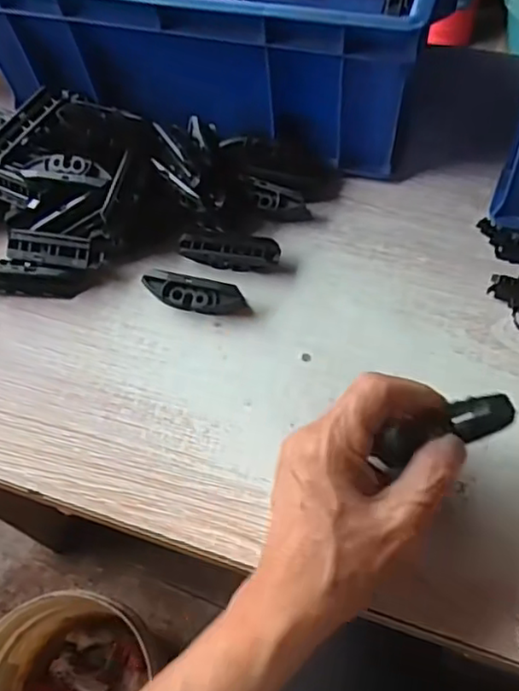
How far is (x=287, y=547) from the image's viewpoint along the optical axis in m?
0.293

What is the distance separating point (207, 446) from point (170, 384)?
0.052 m

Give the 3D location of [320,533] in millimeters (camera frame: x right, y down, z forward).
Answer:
(28, 86, 285)

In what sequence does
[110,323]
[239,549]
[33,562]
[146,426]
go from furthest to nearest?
[33,562]
[110,323]
[146,426]
[239,549]

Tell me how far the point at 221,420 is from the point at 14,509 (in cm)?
63.7

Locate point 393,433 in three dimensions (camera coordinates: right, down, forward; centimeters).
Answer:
(7.1, 4.7, 33.7)

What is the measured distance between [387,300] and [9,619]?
71.8cm

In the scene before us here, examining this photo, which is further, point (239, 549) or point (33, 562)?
point (33, 562)

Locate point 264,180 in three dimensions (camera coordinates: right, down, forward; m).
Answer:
(0.003, -0.118, 0.461)

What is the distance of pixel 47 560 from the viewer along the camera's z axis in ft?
3.604

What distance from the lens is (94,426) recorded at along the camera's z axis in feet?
1.309

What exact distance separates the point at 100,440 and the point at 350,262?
0.209 m

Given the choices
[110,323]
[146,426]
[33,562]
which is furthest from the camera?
[33,562]

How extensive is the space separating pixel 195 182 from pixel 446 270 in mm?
182

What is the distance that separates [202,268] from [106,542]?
800 millimetres

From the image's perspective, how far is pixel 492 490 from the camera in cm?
36.1

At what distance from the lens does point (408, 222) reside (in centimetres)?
46.1

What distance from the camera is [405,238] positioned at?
0.454 metres

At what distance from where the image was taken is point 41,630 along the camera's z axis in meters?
0.913

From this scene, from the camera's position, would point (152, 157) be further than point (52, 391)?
Yes

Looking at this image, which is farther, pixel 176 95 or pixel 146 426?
pixel 176 95

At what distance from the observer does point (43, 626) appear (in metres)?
0.914

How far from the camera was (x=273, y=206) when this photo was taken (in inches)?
18.10
